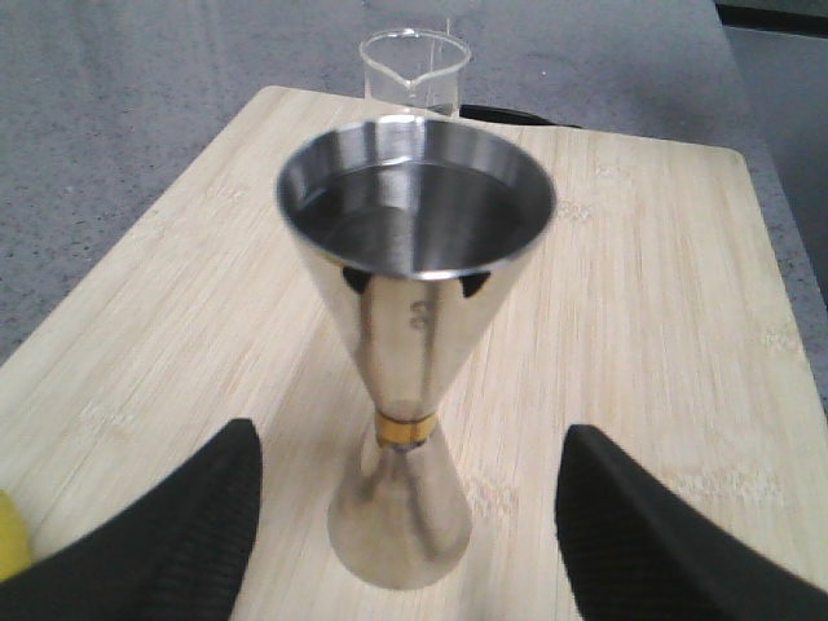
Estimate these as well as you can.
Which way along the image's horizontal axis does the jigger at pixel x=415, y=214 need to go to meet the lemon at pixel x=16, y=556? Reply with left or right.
Left.
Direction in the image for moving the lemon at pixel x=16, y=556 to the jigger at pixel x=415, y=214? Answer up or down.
Up.
